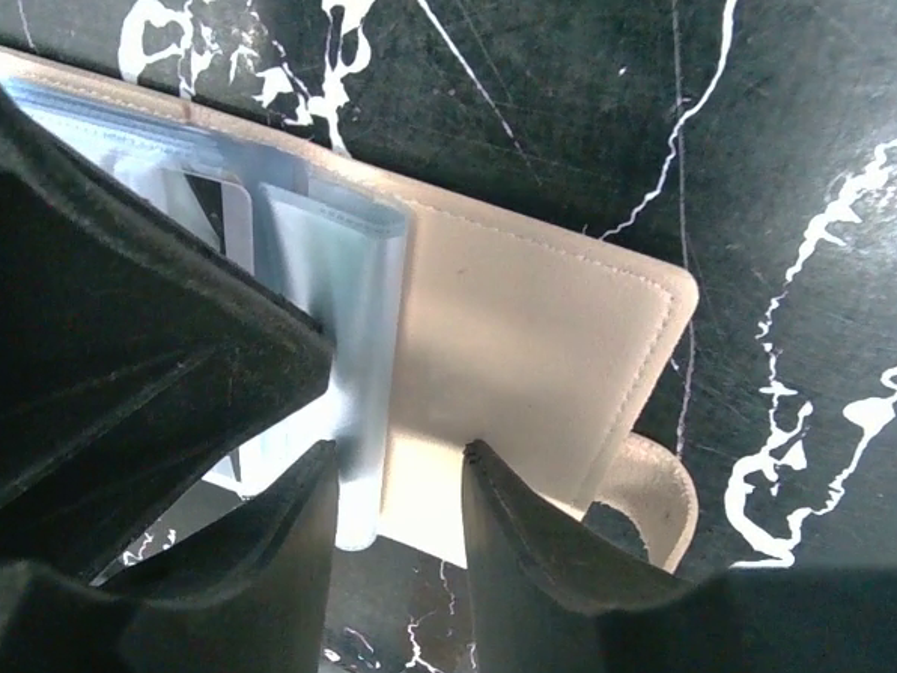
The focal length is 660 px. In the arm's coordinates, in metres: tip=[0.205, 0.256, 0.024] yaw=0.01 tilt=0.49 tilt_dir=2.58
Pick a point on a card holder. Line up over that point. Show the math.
Card holder: at (504, 324)
Spot straight below the gripper: (407, 436)
Offset right in the picture ≈ 0.019 m
Offset up in the picture ≈ 0.035 m
Picture right, in the arm's axes = (cos(yaw), sin(yaw)) = (cos(0.01), sin(0.01)) = (1.000, 0.010)
Picture up, in the arm's axes = (-sin(yaw), cos(yaw)) = (-0.010, 1.000)
Move = offset right · picture right + offset up · picture up = 0.019 · (1.000, 0.010) + 0.035 · (-0.010, 1.000) = (0.019, 0.035) m
Target = tip + move = (0.205, 0.256) + (0.019, 0.035) = (0.224, 0.291) m
Length of the move = √(0.019² + 0.035²) = 0.040 m
Lined up to begin with (within 0.02 m)? 0.040 ≥ 0.02, so no
